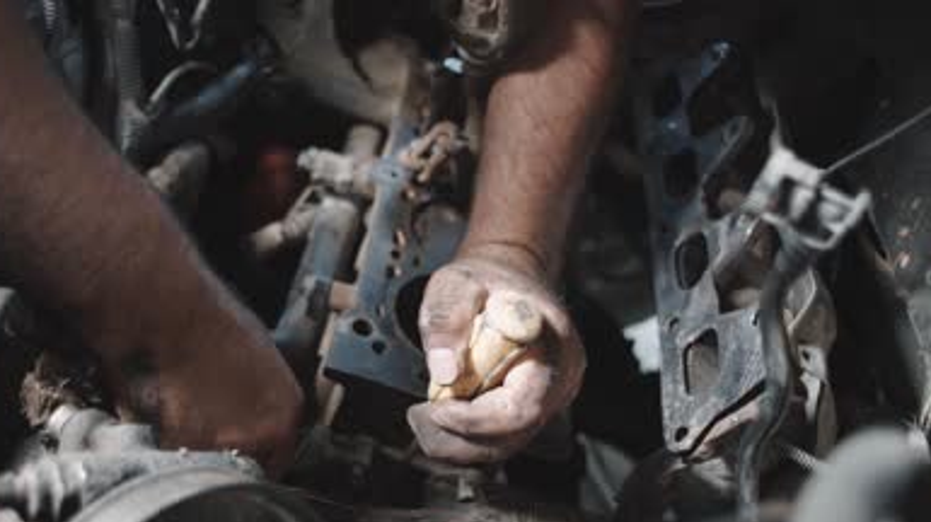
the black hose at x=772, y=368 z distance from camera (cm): 87.9
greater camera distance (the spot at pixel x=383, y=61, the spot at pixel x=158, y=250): spot at pixel x=383, y=61
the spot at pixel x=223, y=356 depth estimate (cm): 101.3
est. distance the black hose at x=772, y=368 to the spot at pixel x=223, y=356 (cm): 36.6
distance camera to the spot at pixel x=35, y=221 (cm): 91.7
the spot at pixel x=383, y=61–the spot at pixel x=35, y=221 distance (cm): 45.8
